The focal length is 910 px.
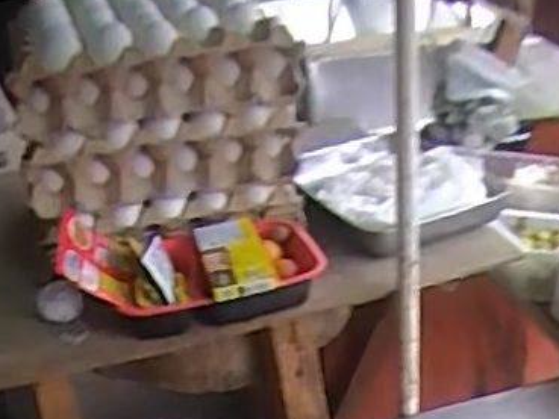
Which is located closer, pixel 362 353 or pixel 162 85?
pixel 162 85

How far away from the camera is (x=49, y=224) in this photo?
0.980 metres

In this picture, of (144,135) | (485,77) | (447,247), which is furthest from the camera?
(485,77)

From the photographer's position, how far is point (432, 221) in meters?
1.018

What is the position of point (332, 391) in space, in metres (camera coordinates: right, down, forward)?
(0.073, 0.250, 1.234)

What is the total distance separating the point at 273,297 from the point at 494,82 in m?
0.616

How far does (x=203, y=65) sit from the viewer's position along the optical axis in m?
0.960

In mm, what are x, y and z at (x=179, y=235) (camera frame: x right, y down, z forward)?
(-108, 28, 979)

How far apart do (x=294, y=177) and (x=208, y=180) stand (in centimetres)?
9.9

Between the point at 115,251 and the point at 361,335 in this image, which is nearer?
the point at 115,251

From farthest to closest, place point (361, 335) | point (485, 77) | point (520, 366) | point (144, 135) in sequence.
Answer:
point (520, 366) → point (485, 77) → point (361, 335) → point (144, 135)

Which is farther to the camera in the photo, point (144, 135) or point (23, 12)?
point (23, 12)

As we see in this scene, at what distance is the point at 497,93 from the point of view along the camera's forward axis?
1.356 metres

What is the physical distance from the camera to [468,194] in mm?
1027

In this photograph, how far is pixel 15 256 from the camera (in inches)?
43.08

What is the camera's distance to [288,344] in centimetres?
95.1

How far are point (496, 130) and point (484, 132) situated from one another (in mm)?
21

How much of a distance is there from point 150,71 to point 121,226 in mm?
167

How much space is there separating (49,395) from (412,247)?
1.916 ft

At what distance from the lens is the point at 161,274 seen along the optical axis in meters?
0.877

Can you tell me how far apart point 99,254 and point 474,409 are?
42.4 centimetres

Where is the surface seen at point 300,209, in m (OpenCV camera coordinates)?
(0.023, 0.000, 0.999)

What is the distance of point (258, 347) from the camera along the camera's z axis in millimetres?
940
